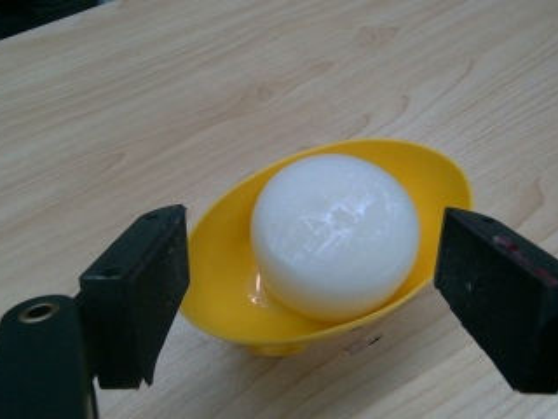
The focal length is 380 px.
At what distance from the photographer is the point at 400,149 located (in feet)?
0.560

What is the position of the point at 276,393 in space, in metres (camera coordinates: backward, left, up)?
(-0.170, 0.001, -0.083)

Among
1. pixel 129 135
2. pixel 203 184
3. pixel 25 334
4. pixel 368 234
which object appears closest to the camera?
pixel 25 334

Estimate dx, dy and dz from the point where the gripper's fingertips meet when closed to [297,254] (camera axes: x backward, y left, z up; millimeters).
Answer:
(-22, 2, -8)

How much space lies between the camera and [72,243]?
0.211m

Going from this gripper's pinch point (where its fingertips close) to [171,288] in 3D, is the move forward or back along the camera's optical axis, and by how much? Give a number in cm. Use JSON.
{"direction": "back", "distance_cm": 2.8}

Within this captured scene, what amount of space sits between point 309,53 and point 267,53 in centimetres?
3.2

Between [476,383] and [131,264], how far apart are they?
0.167m

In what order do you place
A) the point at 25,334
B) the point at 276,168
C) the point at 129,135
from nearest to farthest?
the point at 25,334 < the point at 276,168 < the point at 129,135

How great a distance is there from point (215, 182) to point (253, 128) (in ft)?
0.158

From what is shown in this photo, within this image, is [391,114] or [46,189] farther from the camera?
[391,114]

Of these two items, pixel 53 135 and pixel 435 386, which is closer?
pixel 435 386

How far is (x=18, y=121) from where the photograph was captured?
261 mm

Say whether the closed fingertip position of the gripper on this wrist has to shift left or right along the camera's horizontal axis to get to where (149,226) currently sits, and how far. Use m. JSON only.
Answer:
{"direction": "left", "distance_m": 0.038}

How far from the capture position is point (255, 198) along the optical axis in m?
0.164

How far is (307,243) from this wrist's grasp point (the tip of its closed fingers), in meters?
0.023

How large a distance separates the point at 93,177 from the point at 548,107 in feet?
0.984

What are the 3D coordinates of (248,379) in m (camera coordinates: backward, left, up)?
(-0.173, 0.014, -0.078)

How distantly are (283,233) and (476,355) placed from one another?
11.4 centimetres

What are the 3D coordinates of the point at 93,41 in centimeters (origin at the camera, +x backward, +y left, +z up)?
(-30.5, 15.1, 13.7)

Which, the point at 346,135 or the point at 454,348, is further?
the point at 346,135

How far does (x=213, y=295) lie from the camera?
154 mm

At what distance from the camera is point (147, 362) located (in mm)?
72

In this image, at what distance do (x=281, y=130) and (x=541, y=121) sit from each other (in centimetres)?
17.0

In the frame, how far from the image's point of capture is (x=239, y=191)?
0.525 feet

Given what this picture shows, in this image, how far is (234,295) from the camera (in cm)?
15.9

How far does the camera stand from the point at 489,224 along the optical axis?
0.089m
